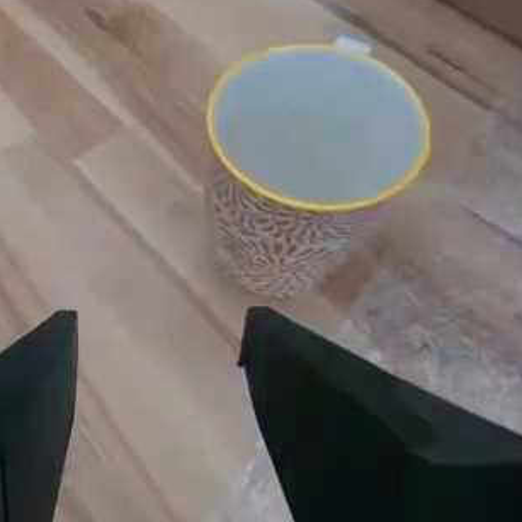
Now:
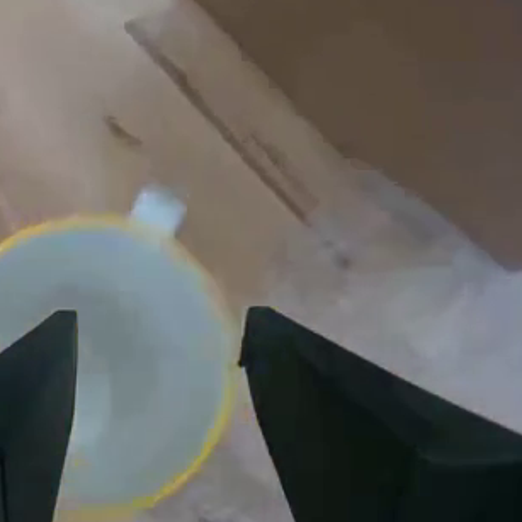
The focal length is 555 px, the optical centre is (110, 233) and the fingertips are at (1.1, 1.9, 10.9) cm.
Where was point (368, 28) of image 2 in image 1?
out of view
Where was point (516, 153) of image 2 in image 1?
out of view
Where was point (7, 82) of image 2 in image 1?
[211, 39]
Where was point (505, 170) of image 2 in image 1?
out of view
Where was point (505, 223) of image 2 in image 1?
out of view
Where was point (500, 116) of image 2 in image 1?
out of view
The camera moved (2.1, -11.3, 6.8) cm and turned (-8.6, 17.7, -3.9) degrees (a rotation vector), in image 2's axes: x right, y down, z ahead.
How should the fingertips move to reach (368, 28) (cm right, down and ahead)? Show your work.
Same point in image 1: out of view, so can't triangulate
Depth by eye ≈ 28.5 cm
Right of the camera ≈ 13.4 cm
Down from the camera ≈ -10.7 cm
Offset = (right, down, depth) − fingertips = (13.4, -10.7, 28.5) − (1.1, 1.9, 10.9) = (12.3, -12.6, 17.6) cm
Between the fingers? no
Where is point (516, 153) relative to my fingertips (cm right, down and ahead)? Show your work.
Same point in image 1: out of view, so can't triangulate
Depth by eye ≈ 26.3 cm
Right of the camera ≈ 19.5 cm
Down from the camera ≈ -3.8 cm
Offset = (right, down, depth) − fingertips = (19.5, -3.8, 26.3) − (1.1, 1.9, 10.9) = (18.4, -5.7, 15.4) cm
Between the fingers? no
